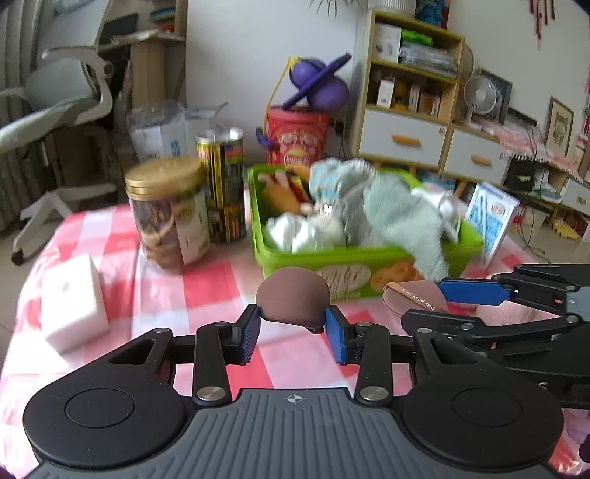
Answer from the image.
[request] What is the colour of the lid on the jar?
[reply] The lid of the jar is gold.
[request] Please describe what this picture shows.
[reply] The picture shows a robotic gripper in front of a table with a checked cloth, on which there are a green bin filled with soft items, a jar and a white block, with furniture in the background.
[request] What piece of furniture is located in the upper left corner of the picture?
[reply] It is an office chair.
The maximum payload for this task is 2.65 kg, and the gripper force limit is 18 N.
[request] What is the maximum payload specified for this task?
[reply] The maximum payload specified for this task is 2.65 kg.
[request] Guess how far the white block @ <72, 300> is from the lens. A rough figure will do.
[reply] 196 mm
